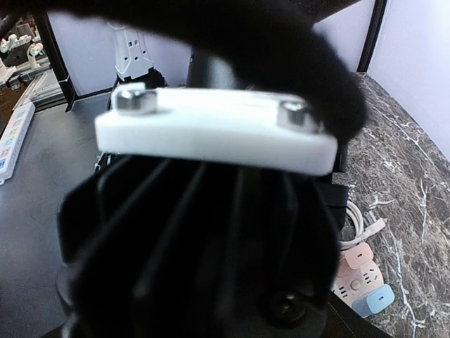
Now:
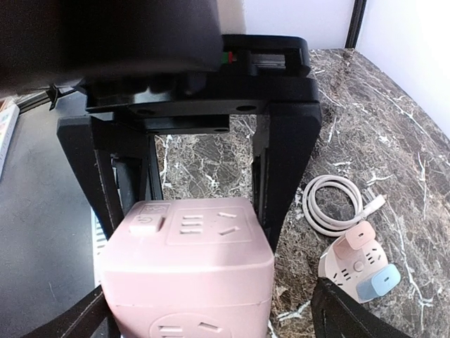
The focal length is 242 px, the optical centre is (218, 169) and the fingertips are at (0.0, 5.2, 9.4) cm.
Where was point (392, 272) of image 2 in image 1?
[387, 292]
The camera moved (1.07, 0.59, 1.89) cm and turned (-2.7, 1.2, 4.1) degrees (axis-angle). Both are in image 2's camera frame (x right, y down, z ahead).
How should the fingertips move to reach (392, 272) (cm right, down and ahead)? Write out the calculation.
Match in image 1: (387, 292)
Lens distortion: too large to triangulate
Estimated depth ≈ 21.6 cm
Right of the camera ≈ 20.6 cm
Down from the camera ≈ 12.2 cm
From the fingertips = (right, down, depth) - fingertips = (20.6, 12.2, 21.6) - (0.0, 5.2, 9.4) = (20.6, 7.0, 12.2) cm
Between the fingers? no
